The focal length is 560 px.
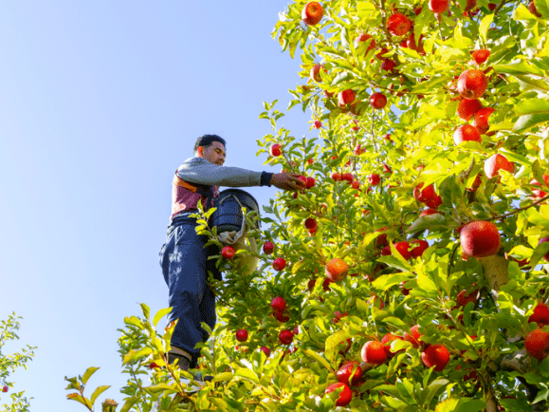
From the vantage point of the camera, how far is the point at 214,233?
4.67 metres

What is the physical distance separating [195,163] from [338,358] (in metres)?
3.19

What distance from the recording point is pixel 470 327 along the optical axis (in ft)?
7.18

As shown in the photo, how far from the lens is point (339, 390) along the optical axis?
2.06 metres

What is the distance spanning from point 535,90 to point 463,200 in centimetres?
41

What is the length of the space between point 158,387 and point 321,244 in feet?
5.66

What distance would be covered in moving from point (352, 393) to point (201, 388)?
0.60 meters

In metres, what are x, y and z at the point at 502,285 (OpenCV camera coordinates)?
(0.86, 0.31, 2.26)

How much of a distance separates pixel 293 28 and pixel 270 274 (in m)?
2.02

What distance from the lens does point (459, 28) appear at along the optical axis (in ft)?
7.46

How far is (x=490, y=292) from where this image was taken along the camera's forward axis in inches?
103

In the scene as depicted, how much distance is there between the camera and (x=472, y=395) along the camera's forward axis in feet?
7.60

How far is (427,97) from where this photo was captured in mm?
2463

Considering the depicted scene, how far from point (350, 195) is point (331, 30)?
1.08m

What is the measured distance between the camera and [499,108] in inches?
88.2

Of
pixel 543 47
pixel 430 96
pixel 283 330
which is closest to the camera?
pixel 543 47

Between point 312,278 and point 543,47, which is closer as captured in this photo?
point 543,47

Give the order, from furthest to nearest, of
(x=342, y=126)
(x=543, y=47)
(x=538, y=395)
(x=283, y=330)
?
(x=342, y=126) → (x=283, y=330) → (x=538, y=395) → (x=543, y=47)

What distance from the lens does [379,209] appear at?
3.15 m

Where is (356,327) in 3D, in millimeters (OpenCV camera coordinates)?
(319, 488, 2270)

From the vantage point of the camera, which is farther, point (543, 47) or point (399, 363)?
point (399, 363)

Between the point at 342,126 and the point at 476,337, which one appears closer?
the point at 476,337

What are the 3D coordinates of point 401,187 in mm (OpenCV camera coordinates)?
(639, -91, 3006)
